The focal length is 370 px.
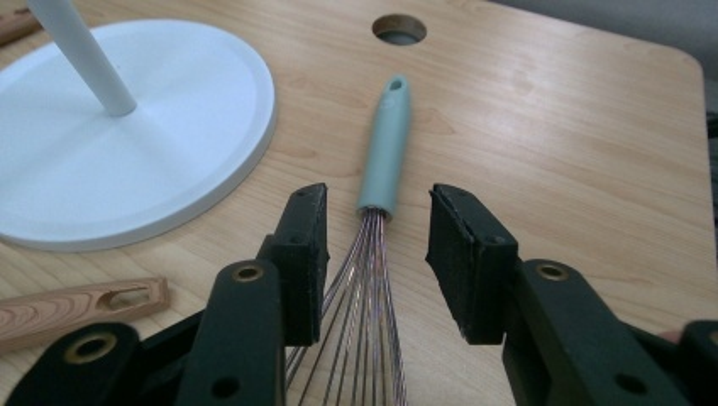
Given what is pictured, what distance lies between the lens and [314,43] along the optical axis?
0.319 m

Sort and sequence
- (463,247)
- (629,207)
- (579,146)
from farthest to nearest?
(579,146) → (629,207) → (463,247)

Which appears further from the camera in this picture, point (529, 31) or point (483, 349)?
point (529, 31)

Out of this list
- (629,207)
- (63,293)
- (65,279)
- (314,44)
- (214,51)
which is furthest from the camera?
(314,44)

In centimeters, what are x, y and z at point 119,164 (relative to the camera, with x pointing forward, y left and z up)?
(22.9, 14.9, 2.4)

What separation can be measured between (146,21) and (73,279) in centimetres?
22.6

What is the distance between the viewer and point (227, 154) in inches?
9.19

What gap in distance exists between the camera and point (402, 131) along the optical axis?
0.764 feet

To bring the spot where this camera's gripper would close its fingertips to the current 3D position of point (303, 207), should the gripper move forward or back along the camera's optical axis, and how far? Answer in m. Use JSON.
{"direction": "back", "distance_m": 0.021}

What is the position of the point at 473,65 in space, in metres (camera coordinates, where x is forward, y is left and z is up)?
(0.309, -0.097, 0.116)

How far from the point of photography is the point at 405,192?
0.236m

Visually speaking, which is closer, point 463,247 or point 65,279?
point 463,247

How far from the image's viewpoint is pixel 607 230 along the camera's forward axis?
22.4 cm

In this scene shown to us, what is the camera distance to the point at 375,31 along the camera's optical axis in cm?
33.8

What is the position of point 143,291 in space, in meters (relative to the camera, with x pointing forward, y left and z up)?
(0.195, 0.115, -0.048)

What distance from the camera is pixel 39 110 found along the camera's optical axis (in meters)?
0.252

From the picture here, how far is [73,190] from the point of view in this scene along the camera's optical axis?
8.56 inches

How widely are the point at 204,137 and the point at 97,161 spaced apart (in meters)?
0.066

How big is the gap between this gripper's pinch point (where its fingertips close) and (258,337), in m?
0.064

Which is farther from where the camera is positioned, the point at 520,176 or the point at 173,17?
the point at 173,17

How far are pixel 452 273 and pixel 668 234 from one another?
0.217 meters

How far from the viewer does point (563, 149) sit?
260 millimetres

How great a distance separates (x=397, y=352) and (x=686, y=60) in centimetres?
36.4

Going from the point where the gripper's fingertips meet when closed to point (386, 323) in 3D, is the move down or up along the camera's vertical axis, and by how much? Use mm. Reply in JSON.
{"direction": "down", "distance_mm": 56}

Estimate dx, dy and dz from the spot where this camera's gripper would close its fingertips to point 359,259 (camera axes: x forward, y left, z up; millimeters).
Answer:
(92, 8, -25)

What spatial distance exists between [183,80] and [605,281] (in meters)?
0.308

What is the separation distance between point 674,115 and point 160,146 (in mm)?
377
